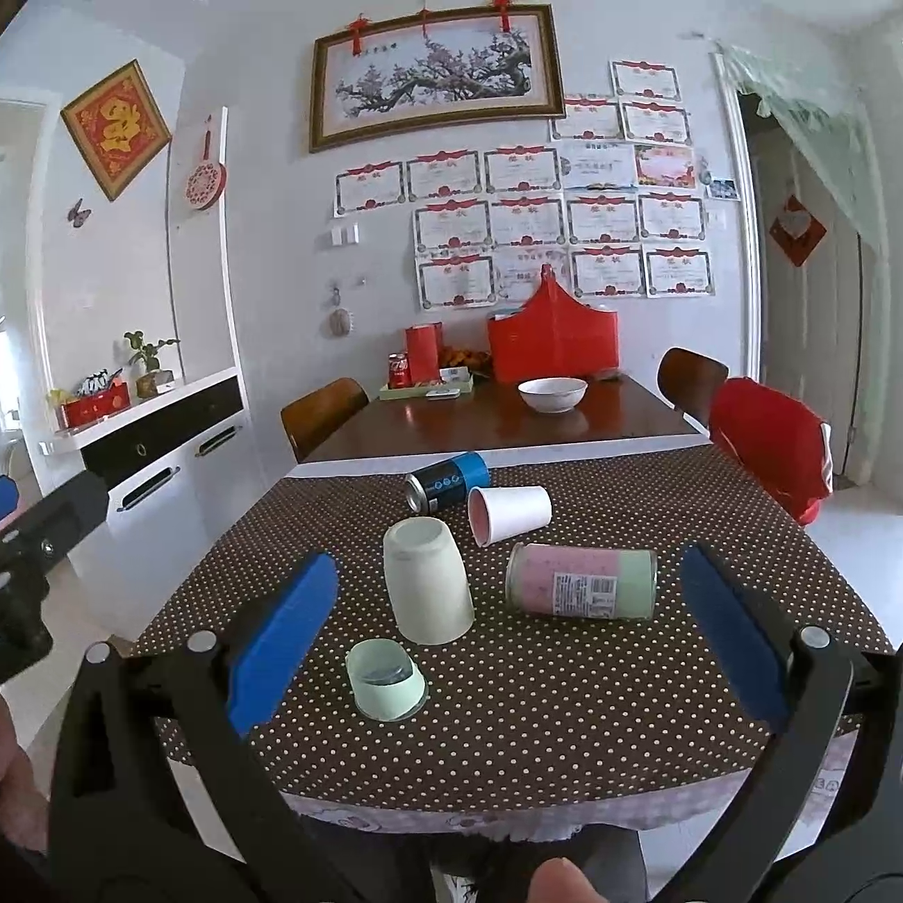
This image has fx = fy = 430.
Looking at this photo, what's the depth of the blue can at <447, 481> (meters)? 0.60m.
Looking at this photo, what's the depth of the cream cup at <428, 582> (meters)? 0.35m.
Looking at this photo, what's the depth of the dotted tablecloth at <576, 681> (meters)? 0.31m.
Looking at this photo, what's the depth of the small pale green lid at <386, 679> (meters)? 0.28m.
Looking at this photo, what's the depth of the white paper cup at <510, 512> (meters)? 0.51m.
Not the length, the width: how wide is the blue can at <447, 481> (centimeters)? 7cm.
